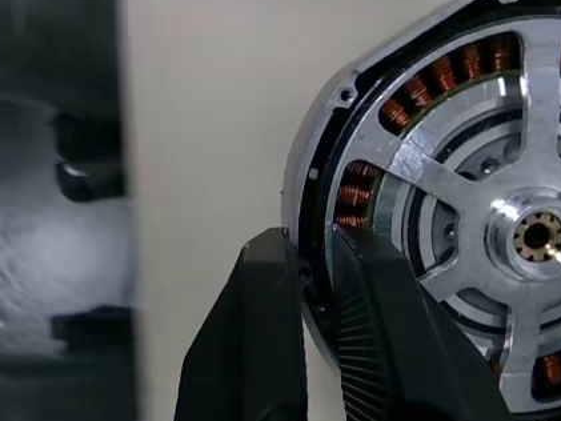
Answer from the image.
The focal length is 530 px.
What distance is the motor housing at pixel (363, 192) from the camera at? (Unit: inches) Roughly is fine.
4 in.
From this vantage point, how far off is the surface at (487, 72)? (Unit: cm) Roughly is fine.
9 cm.
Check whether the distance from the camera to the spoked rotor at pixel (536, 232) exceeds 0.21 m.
No.
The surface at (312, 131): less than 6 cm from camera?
No.
